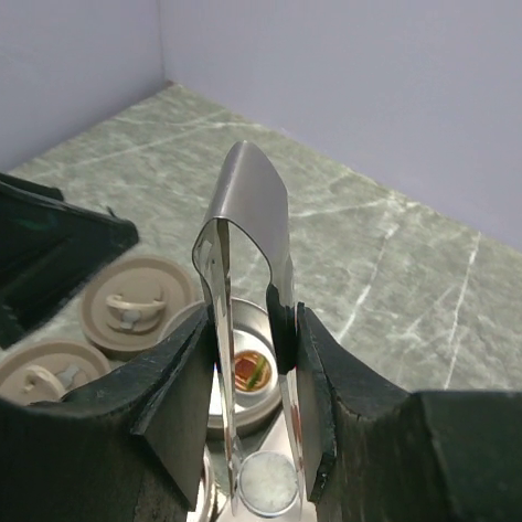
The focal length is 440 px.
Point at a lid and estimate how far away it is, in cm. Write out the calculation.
Pixel: (137, 293)
Edges: (93, 345), (171, 261)
Size in pixels = sqrt((171 - 93)^2 + (345 - 261)^2) = 115 px
Physical size ≈ 11.4 cm
Depth = focal length * physical size / size in pixels = 440 * 11.4 / 115 = 43.6 cm
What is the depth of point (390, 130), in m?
0.555
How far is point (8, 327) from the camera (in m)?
0.177
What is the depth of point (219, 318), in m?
0.129
